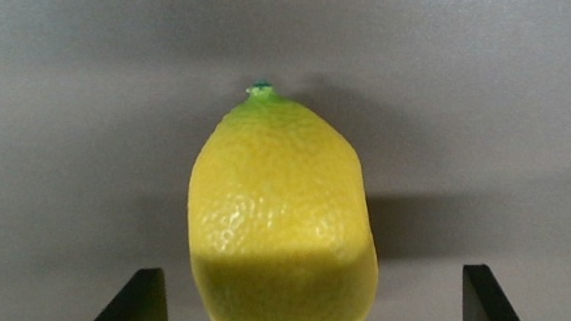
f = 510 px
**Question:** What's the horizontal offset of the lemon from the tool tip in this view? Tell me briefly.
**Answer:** 0.01 m to the left, roughly.

